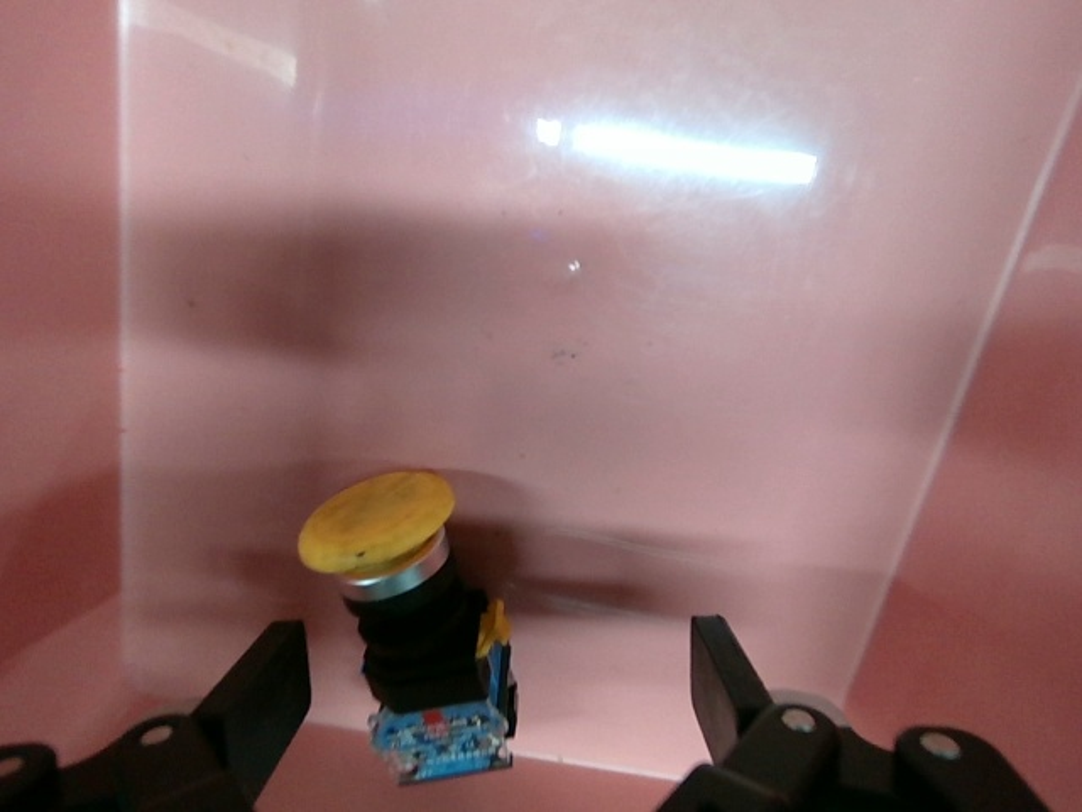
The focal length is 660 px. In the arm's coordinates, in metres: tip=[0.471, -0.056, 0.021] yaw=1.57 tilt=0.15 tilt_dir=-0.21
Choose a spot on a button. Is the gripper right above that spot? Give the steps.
Button: at (415, 635)
Going straight down, the gripper lands at: (505, 621)
Gap right in the picture ~ -0.020 m
Gap up in the picture ~ 0.006 m (measured parallel to the ground, though from here the point appears below the landing spot)
Picture right, in the arm's axes = (cos(yaw), sin(yaw)) = (cos(1.57), sin(1.57)) = (0.001, 1.000)
Picture up, in the arm's axes = (-sin(yaw), cos(yaw)) = (-1.000, 0.001)
Move = gap right * picture right + gap up * picture up = -0.020 * (0.001, 1.000) + 0.006 * (-1.000, 0.001) = (-0.006, -0.020) m
New position = tip + move = (0.471, -0.056) + (-0.006, -0.020) = (0.465, -0.076) m
Length of the move = sqrt((-0.006)**2 + (-0.020)**2) = 0.021 m
Lined up (within 0.02 m)? 0.021 >= 0.02, so no
